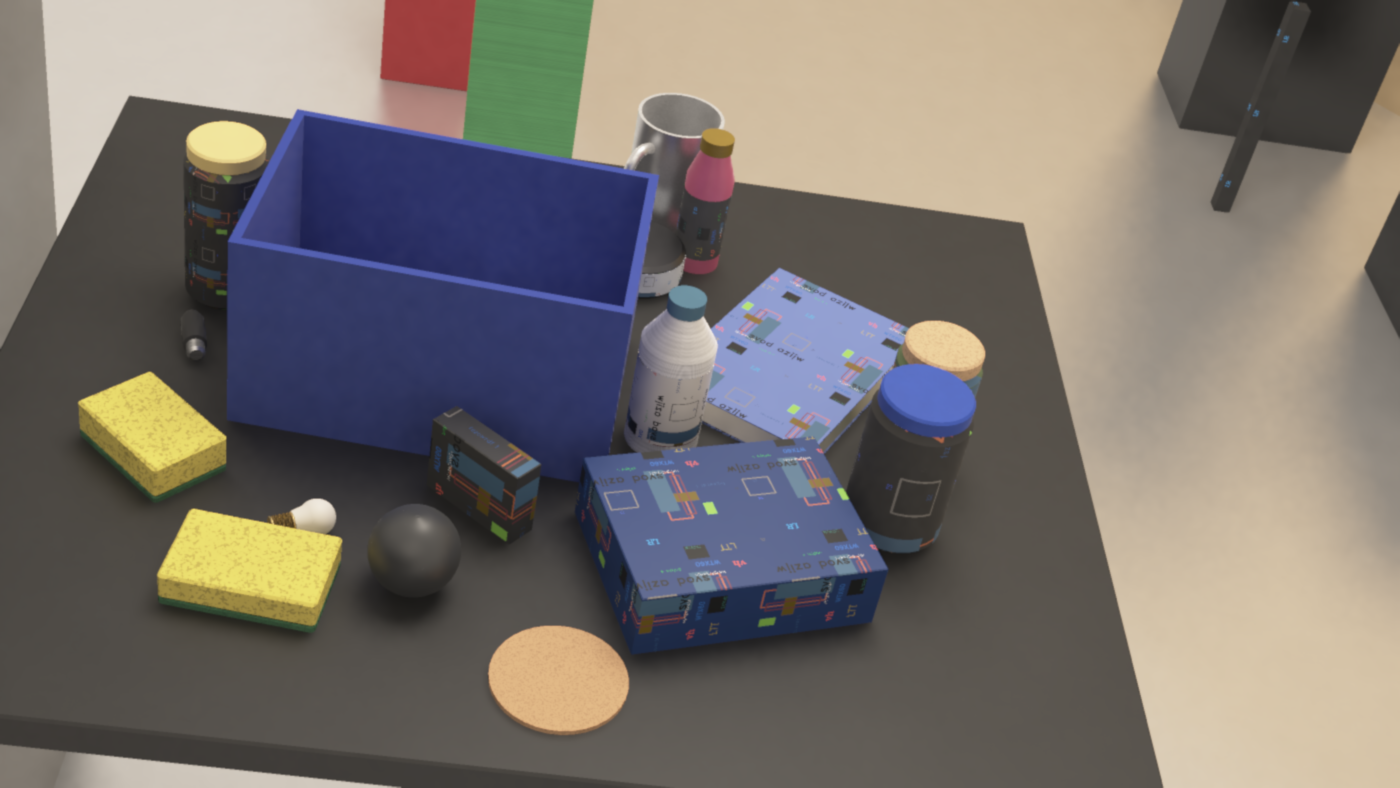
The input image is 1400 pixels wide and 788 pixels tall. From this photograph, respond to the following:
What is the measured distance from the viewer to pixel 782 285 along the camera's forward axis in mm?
1669

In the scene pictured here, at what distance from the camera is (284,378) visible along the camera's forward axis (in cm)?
140.9

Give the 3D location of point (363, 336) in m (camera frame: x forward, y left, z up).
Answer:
(1.378, 0.254, 0.043)

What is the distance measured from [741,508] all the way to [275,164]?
0.451 meters

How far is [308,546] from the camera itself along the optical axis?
1.305m

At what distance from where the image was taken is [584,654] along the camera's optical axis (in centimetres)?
130.0

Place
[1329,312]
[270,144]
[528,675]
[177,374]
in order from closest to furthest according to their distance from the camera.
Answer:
[528,675]
[177,374]
[270,144]
[1329,312]

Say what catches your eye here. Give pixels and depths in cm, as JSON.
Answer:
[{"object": "sponge", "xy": [152, 436], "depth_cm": 136.0}]

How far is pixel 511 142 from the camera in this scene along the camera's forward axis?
2.824 meters

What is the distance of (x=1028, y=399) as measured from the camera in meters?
1.635

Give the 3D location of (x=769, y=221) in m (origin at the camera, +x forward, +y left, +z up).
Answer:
(1.796, -0.068, 0.169)

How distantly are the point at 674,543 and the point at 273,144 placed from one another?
26.73 inches

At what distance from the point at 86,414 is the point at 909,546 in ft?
2.090

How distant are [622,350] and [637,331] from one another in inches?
9.95

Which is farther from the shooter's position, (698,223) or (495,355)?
(698,223)

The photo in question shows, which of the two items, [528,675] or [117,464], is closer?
[528,675]

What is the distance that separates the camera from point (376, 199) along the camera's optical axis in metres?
1.531

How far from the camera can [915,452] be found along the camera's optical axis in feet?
4.508
